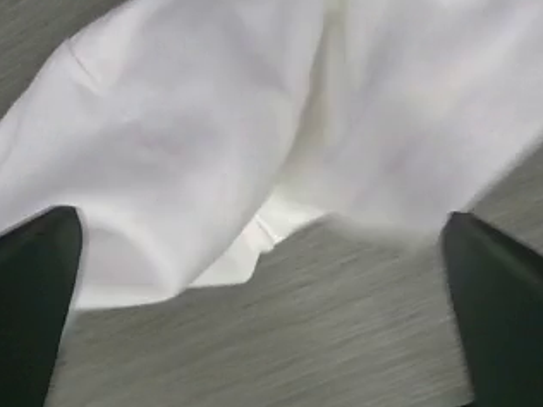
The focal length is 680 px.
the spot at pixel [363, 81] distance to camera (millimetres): 252
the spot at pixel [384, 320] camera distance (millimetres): 309
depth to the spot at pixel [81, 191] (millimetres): 228
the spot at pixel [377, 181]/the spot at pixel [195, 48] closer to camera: spot at pixel [195, 48]
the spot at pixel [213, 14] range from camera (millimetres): 230
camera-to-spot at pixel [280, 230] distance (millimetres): 291
